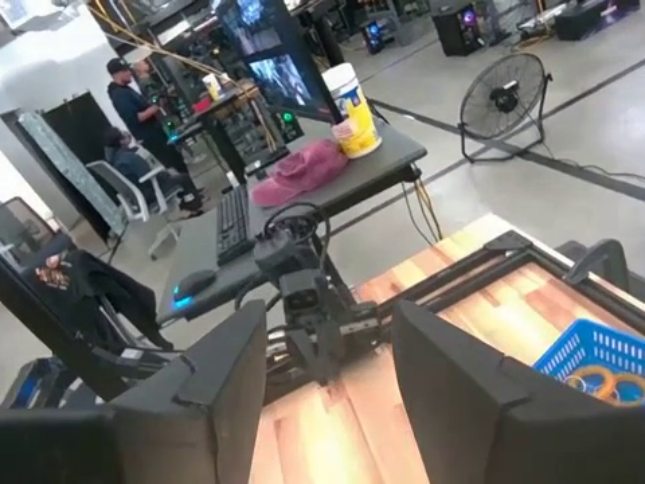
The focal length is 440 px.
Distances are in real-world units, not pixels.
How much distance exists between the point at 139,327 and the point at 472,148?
101.45 inches

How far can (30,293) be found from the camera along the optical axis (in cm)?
59.4

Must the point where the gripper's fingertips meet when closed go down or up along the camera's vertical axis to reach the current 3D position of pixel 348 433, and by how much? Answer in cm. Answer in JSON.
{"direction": "down", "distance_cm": 27.1}

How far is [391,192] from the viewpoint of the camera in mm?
3186

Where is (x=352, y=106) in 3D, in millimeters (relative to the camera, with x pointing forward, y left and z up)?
(1070, -72, 329)

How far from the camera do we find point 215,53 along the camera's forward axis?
454.3 centimetres

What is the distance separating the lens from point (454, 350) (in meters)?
0.079

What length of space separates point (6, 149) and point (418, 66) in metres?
5.101

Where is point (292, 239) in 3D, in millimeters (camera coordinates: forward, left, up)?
(610, 43, 3)

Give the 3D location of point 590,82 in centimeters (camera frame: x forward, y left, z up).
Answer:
(325.1, -191.8, 114.2)

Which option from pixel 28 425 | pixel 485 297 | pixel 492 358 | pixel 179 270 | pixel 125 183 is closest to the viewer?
pixel 28 425

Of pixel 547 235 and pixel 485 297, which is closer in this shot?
pixel 485 297

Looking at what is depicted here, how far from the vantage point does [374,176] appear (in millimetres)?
1015

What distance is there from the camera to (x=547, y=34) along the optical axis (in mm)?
4357

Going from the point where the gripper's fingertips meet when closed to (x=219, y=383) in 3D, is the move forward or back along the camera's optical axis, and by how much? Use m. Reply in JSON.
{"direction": "back", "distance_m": 0.047}

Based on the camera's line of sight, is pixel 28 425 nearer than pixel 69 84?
Yes

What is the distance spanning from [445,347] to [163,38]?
542.1 centimetres

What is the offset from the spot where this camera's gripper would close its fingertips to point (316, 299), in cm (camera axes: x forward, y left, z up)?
(45.6, 1.1, -5.5)

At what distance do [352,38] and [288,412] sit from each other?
24.483ft

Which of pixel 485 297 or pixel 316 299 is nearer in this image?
pixel 316 299

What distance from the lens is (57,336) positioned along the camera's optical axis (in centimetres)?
62.4

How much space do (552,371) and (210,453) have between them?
0.618 metres

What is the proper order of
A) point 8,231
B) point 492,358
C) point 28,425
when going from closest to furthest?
point 28,425 → point 492,358 → point 8,231

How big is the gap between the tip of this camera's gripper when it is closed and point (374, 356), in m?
0.682

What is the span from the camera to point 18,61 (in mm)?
4550

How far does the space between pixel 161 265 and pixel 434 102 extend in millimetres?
3039

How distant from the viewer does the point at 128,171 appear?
3.663m
